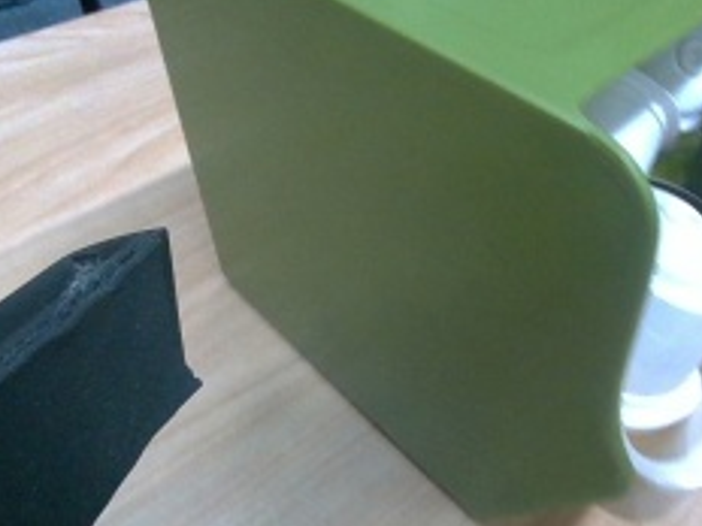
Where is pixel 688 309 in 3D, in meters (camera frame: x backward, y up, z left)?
(-0.115, -0.009, -0.063)

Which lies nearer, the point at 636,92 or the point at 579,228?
the point at 579,228

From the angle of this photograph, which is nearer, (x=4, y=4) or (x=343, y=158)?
(x=343, y=158)

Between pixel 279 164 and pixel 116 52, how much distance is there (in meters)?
0.232

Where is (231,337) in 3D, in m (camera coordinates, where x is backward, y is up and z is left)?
(-0.221, -0.024, 0.038)

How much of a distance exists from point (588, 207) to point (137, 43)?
0.320 m

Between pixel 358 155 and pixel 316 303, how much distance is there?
6.6cm

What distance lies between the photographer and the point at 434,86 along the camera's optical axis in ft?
0.314

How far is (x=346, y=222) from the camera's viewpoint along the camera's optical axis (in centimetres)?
14.1

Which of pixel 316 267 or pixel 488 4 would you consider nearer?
pixel 488 4

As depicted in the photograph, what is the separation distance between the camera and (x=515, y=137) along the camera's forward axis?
8.7 centimetres

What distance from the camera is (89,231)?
10.13 inches

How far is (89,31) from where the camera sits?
360 mm

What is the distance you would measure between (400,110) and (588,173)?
0.120 feet

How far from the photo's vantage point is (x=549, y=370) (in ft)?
0.354

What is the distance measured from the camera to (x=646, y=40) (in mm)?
94

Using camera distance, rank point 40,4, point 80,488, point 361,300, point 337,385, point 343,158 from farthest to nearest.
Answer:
point 40,4 → point 337,385 → point 361,300 → point 343,158 → point 80,488

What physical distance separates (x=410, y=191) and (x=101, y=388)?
0.196ft

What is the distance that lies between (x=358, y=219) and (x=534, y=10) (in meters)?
0.053

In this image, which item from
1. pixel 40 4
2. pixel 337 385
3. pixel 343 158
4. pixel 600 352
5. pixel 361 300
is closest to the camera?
pixel 600 352

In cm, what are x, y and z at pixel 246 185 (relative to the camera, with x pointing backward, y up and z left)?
(-17.6, 2.0, 2.6)

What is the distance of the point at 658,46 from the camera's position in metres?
0.093

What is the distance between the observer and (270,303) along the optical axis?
0.695 feet
